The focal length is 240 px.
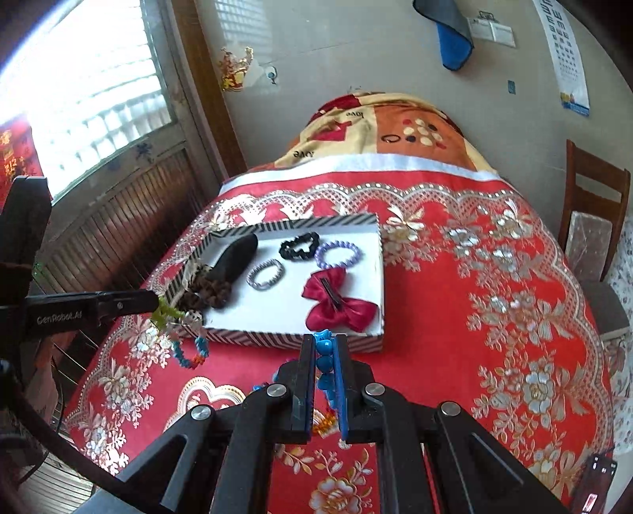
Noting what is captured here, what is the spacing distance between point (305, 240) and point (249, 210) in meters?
0.197

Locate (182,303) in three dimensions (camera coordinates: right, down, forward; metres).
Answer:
(-0.206, 0.034, 0.327)

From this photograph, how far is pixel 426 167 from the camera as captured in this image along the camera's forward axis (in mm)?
429

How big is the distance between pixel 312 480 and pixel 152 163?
0.793 m

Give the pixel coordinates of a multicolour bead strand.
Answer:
(190,348)

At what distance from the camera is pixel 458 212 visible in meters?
0.382

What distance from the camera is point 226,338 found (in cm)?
27.4

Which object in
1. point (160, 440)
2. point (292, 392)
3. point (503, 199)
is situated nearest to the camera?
point (160, 440)

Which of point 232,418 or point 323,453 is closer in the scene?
point 232,418

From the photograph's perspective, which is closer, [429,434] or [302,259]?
[429,434]

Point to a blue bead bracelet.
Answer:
[326,368]

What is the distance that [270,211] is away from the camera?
1.624 ft

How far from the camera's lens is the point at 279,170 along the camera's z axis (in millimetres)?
553

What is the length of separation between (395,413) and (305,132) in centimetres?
75.7

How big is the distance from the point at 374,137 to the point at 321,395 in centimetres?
57.7

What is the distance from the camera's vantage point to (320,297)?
304 mm

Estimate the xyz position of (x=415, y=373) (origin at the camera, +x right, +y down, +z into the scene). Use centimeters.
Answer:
(9.7, 9.3, 21.9)

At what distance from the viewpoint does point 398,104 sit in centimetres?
55.7

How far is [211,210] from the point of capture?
0.580 meters
